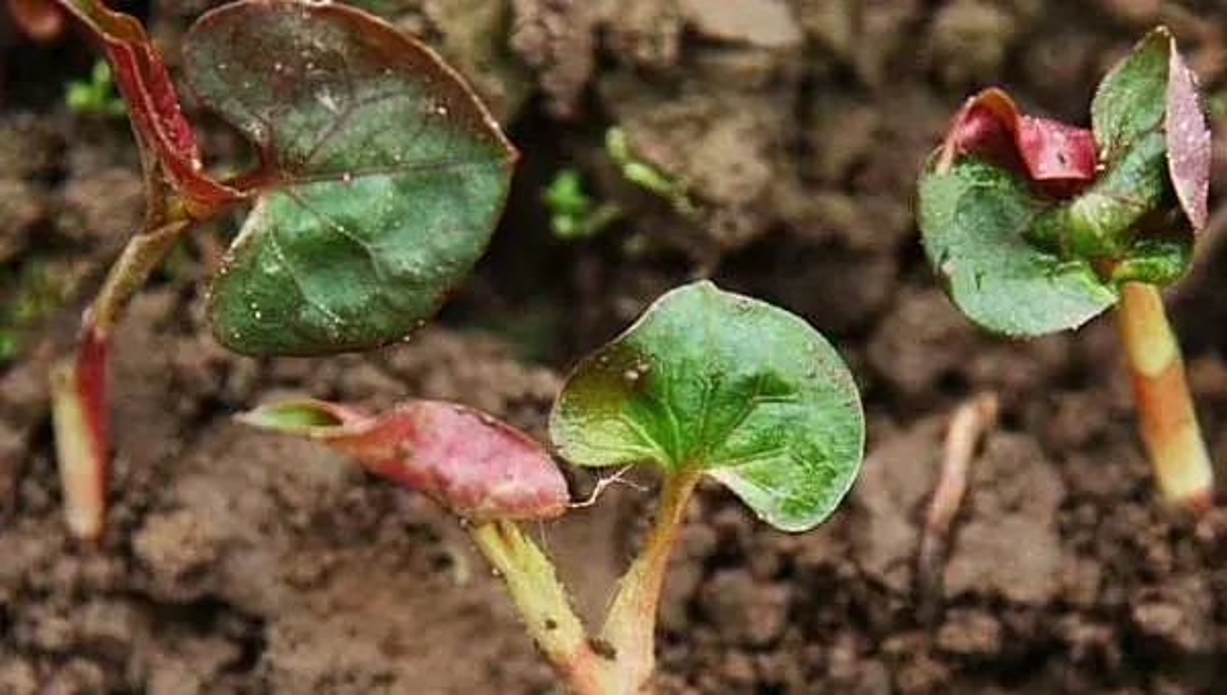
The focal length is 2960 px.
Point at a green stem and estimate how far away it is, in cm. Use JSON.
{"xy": [93, 385], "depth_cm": 40.5}
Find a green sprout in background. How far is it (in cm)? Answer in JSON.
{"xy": [647, 174], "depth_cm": 42.5}
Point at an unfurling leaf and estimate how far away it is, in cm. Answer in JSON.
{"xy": [434, 452], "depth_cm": 35.7}
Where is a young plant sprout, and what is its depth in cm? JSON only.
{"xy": [1086, 229], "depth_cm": 36.9}
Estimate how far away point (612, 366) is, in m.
0.36
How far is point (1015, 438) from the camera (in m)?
0.43
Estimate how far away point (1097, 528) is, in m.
0.43
